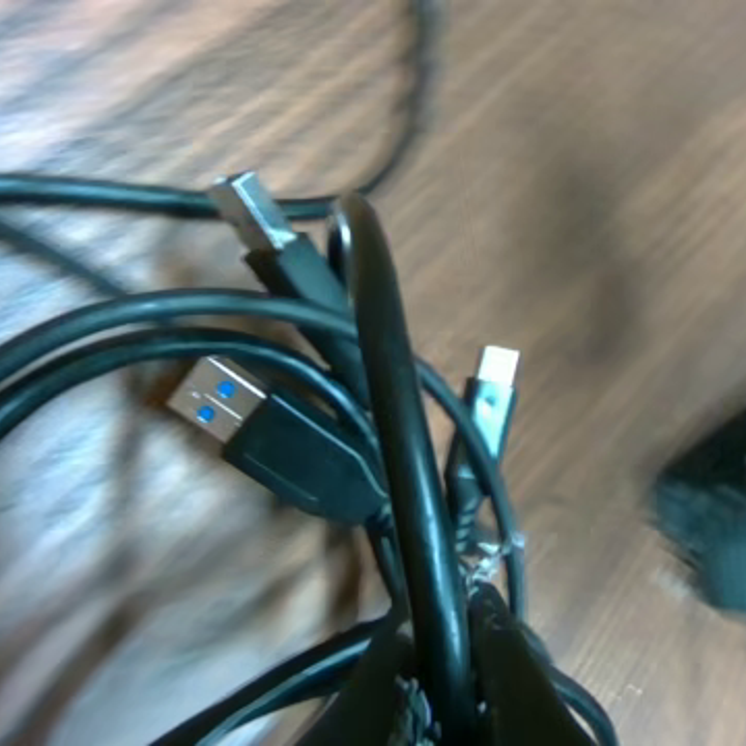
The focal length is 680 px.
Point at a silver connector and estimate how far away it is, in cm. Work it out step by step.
Location: (216, 396)
Opposite edges: (187, 375), (247, 415)
Span in the image = √((247 − 187)² + (415 − 375)²) = 72 px
Actual span ≈ 1.3 cm
Distance = focal length × actual span / span in the image = 680 × 1.3 / 72 = 12.3 cm
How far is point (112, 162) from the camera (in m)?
0.124
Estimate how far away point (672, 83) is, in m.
0.249
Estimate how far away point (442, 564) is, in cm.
7.2
